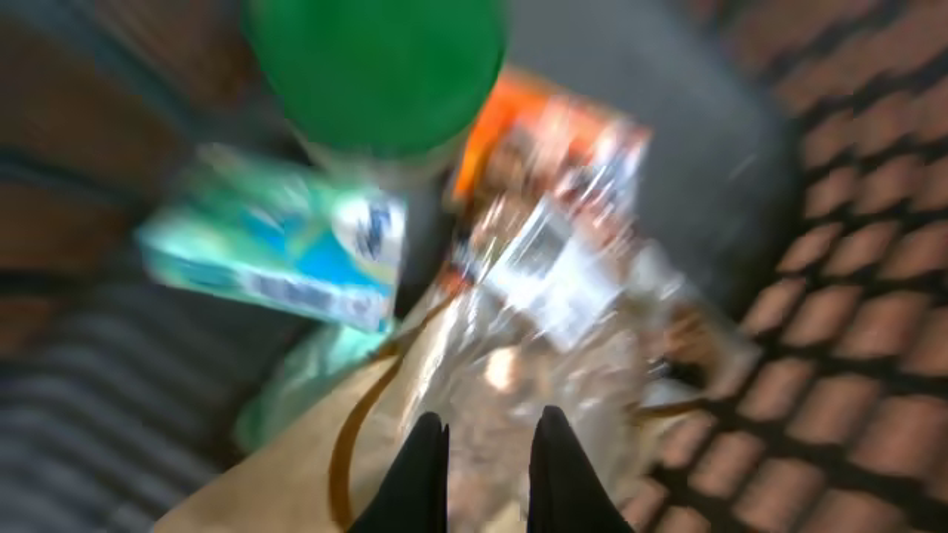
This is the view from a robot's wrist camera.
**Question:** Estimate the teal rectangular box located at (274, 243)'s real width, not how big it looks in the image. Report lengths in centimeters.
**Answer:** 5.1

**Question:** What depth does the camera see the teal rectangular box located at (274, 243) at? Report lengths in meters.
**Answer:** 0.161

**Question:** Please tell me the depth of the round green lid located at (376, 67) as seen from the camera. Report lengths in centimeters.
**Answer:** 12.9

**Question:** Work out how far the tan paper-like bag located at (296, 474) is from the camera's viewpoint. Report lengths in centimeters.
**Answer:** 15.3

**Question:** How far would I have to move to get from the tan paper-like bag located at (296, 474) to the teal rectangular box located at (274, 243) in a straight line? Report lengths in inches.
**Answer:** 3.0

